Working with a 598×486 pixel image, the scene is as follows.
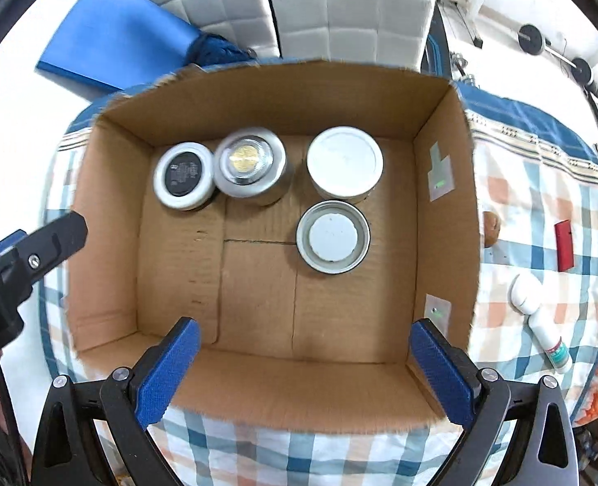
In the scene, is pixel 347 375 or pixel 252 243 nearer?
pixel 347 375

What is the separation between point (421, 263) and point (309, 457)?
282 millimetres

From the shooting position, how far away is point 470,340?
13.8 cm

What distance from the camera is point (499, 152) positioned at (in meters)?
0.229

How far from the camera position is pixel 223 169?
0.219 metres

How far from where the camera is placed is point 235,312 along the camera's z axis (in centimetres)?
26.1

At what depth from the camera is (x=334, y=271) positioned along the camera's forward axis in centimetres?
22.4

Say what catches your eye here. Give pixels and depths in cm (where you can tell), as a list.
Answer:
- checked cloth (552, 198)
- metal tin (251, 168): 21.5 cm
- white-lid jar (344, 162): 21.7 cm

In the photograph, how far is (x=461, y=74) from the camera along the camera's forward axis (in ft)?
3.032

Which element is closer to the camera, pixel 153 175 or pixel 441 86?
pixel 441 86

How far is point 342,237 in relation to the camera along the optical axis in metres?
0.228

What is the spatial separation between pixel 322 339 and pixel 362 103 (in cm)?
23.7

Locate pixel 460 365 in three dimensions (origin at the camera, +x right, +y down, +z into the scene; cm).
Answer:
(5.6, 4.2, 6.6)

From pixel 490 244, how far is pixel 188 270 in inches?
13.94

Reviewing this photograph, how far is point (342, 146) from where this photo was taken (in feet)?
0.713

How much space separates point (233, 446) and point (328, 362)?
195mm

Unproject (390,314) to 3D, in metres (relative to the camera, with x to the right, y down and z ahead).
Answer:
(0.095, 0.075, 0.242)

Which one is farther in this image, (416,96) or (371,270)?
(371,270)
